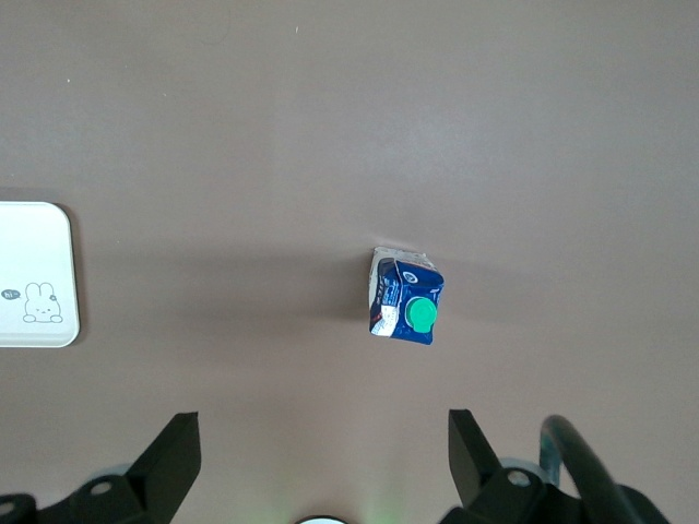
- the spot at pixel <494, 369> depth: 0.651 metres
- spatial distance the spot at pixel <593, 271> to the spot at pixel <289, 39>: 0.548 metres
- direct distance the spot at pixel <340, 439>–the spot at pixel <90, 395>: 0.402 metres
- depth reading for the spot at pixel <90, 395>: 0.663 metres
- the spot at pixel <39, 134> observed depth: 0.596 metres
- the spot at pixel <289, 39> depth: 0.574 metres
